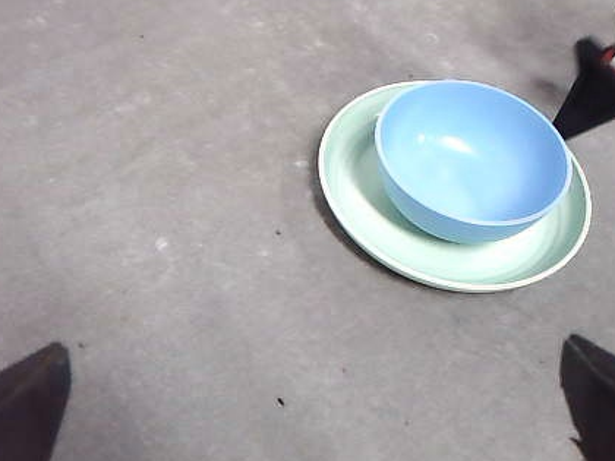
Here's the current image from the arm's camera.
[request] Using depth, how far is the plate at (352, 160) from the bowl at (472, 160)?
[reply] About 0.095 metres
[request] Which one's further back, the bowl at (472, 160) or the surface at (369, 395)?
[reply] The bowl at (472, 160)
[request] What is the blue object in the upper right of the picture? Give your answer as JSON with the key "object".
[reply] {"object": "bowl"}
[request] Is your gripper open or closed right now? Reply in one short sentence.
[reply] My gripper is open.
[request] Which of the two, the surface at (113, 236) or the surface at (88, 404), is further from the camera?
[reply] The surface at (113, 236)
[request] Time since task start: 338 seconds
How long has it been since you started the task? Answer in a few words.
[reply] 338 seconds
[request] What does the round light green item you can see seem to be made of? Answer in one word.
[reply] Plastic
